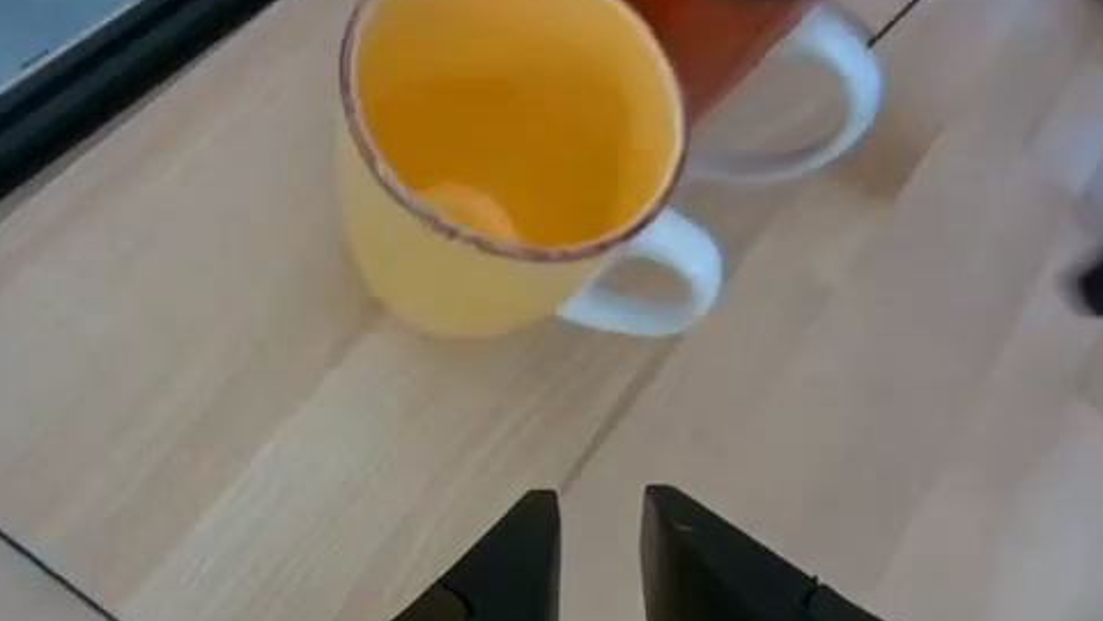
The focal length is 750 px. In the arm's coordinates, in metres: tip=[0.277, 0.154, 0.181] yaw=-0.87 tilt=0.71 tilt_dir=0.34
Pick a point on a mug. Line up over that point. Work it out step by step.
Mug: pixel (511, 141)
Going straight down, the gripper lands at: (421, 575)
Gap right in the picture ~ 0.017 m
Gap up in the picture ~ 0.131 m
Picture right, in the arm's axes = (cos(yaw), sin(yaw)) = (cos(-0.87), sin(-0.87)) = (0.645, -0.764)
Picture up, in the arm's axes = (-sin(yaw), cos(yaw)) = (0.764, 0.645)
Move = gap right * picture right + gap up * picture up = 0.017 * (0.645, -0.764) + 0.131 * (0.764, 0.645) = (0.111, 0.072) m
Goal = tip + move = (0.277, 0.154) + (0.111, 0.072) = (0.388, 0.226) m
Distance to move = sqrt(0.111**2 + 0.072**2) = 0.132 m
Lined up before the move (within 0.02 m)? 0.132 >= 0.02, so no
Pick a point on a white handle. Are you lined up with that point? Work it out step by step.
White handle: pixel (674, 242)
Going straight down, the gripper lands at: (421, 575)
Gap right in the picture ~ 0.050 m
Gap up in the picture ~ 0.081 m
Picture right, in the arm's axes = (cos(yaw), sin(yaw)) = (cos(-0.87), sin(-0.87)) = (0.645, -0.764)
Picture up, in the arm's axes = (-sin(yaw), cos(yaw)) = (0.764, 0.645)
Move = gap right * picture right + gap up * picture up = 0.050 * (0.645, -0.764) + 0.081 * (0.764, 0.645) = (0.094, 0.014) m
Goal = tip + move = (0.277, 0.154) + (0.094, 0.014) = (0.371, 0.168) m
Distance to move = sqrt(0.094**2 + 0.014**2) = 0.095 m
Lined up (within 0.02 m)? 0.095 >= 0.02, so no
